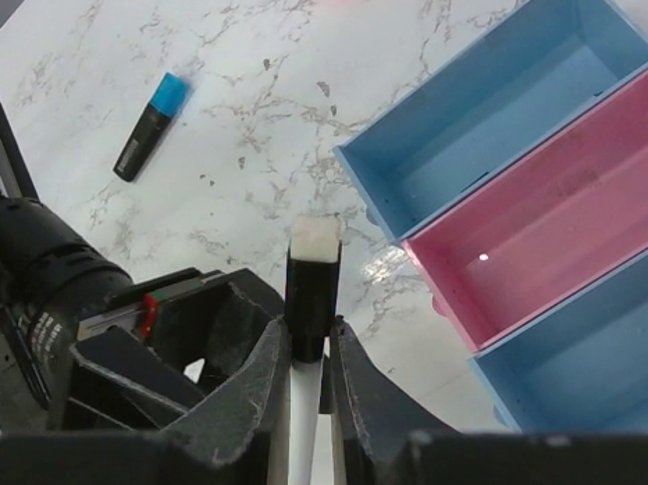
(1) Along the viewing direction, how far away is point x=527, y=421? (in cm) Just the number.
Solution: 29.8
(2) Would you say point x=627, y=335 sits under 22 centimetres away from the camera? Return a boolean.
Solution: false
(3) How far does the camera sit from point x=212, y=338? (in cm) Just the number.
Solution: 25.7
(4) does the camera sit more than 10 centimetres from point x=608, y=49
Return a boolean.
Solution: true
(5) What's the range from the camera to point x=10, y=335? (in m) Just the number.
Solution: 0.250
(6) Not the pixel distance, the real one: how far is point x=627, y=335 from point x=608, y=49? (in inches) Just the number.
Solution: 6.8
